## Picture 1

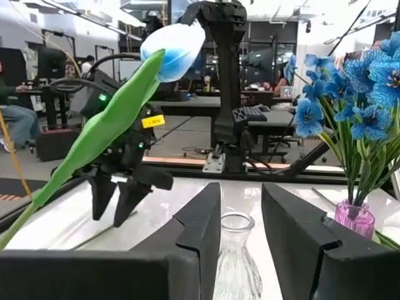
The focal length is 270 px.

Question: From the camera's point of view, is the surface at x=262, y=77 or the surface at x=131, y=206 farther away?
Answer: surface at x=262, y=77

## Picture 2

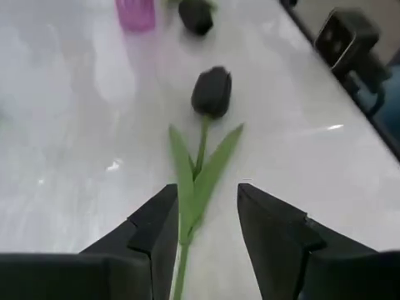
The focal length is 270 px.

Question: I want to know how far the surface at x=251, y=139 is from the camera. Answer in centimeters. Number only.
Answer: 23.8

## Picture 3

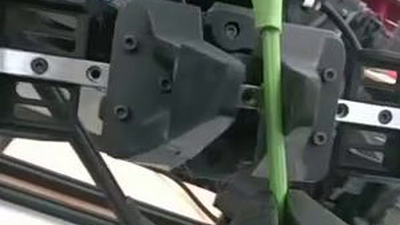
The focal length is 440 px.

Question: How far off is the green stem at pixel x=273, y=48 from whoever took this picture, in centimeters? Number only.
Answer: 11.3

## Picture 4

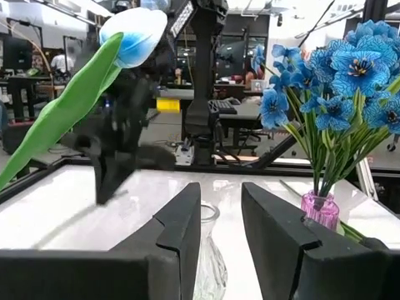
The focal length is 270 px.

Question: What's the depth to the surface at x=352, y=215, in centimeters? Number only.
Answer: 49.7

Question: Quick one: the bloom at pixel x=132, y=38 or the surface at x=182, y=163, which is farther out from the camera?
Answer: surface at x=182, y=163

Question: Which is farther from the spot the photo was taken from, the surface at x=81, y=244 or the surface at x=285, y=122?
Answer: surface at x=81, y=244

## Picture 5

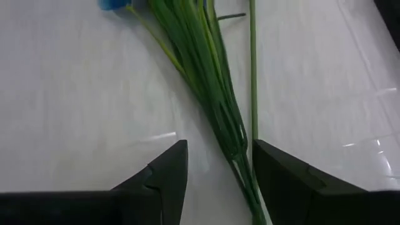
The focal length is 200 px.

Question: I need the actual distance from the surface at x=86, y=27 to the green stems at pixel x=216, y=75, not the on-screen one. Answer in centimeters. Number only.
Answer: 9.8

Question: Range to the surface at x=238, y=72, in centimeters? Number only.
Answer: 15.4

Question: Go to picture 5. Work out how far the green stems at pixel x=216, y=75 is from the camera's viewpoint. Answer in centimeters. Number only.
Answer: 12.7

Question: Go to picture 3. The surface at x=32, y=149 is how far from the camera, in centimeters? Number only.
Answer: 68.2

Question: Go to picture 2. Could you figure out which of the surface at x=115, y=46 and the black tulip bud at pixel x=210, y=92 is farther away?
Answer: surface at x=115, y=46

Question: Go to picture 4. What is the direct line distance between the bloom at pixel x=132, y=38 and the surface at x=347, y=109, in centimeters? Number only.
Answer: 18.0

